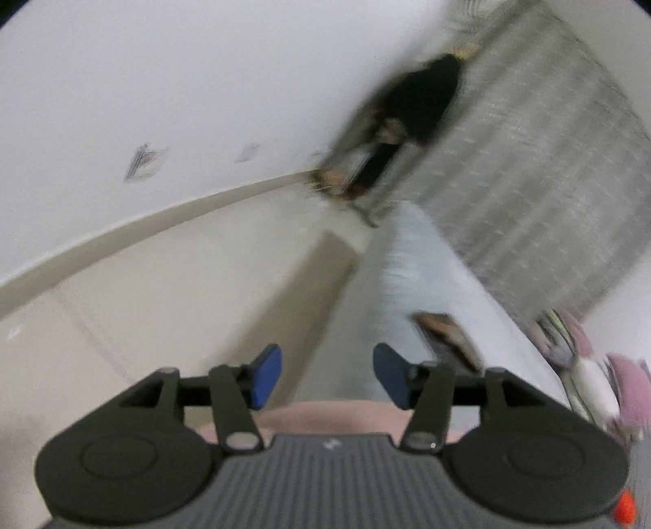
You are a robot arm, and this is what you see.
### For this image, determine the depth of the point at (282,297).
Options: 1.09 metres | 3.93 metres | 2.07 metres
1.09 metres

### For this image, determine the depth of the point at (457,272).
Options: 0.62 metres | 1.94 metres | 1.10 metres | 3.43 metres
1.10 metres

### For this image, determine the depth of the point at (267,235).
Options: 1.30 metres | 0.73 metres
1.30 metres

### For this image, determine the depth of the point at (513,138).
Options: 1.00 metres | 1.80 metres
1.80 metres

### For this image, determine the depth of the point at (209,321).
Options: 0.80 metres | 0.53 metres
0.80 metres

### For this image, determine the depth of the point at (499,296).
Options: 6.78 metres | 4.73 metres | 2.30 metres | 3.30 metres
2.30 metres

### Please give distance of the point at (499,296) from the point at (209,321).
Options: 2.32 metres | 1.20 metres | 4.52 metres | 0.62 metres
2.32 metres

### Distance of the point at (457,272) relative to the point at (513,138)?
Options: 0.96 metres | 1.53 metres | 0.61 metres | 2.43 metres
1.53 metres

